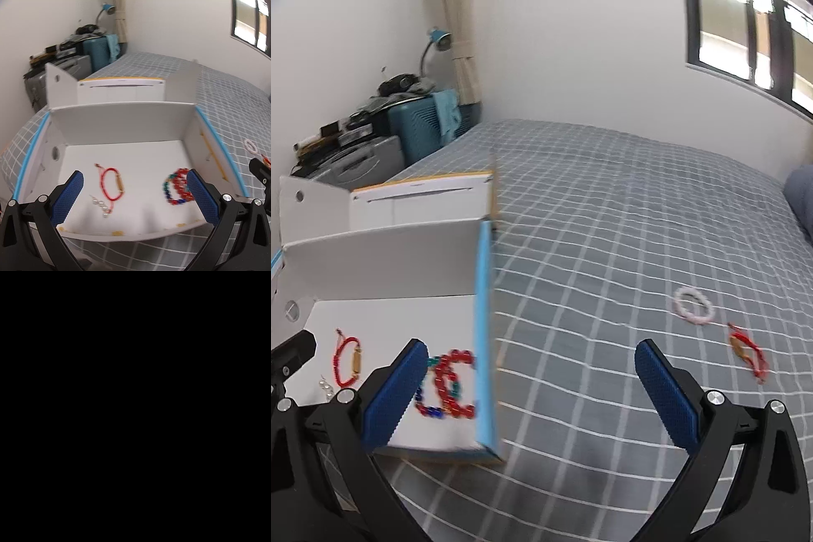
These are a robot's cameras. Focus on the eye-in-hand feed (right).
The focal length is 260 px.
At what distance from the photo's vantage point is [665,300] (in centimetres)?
34.5

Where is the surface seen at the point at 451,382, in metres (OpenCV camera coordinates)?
(-0.096, 0.120, 0.243)

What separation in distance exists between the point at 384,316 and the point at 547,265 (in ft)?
0.830

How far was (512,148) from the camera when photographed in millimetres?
891

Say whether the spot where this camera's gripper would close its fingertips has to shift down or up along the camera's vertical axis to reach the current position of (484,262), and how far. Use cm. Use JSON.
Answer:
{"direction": "up", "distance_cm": 4.4}

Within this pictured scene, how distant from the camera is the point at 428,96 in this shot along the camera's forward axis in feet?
2.764

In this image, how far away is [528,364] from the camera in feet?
0.883

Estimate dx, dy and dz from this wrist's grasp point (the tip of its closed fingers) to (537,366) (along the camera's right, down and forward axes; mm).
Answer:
(-1, 67, 139)

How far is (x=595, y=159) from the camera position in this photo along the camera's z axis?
80.7 centimetres

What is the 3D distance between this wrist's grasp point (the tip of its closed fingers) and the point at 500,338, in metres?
0.179

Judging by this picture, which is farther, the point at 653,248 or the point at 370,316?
the point at 653,248

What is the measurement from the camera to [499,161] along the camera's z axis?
80.3 cm

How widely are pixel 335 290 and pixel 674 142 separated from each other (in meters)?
1.240

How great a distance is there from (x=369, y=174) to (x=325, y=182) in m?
0.184

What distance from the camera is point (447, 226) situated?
0.888 ft

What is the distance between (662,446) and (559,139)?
991 millimetres

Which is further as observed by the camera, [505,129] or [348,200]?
[505,129]

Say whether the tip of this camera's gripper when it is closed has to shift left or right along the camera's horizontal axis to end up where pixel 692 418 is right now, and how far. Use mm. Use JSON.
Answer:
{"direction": "right", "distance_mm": 49}

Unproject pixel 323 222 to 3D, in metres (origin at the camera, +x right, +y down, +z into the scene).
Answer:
(-0.409, -0.092, 0.346)

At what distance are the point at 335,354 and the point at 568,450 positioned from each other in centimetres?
30.9

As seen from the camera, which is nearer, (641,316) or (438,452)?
(438,452)

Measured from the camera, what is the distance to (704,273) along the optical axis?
0.396m

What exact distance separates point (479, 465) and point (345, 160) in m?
0.908

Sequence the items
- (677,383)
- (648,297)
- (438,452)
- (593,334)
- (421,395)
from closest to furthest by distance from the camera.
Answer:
1. (677,383)
2. (438,452)
3. (421,395)
4. (593,334)
5. (648,297)

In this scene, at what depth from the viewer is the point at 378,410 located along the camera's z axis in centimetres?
6.0

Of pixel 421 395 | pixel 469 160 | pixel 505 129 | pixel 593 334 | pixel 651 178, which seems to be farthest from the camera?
pixel 505 129

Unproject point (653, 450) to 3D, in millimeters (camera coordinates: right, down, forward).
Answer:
(113, 178, 191)
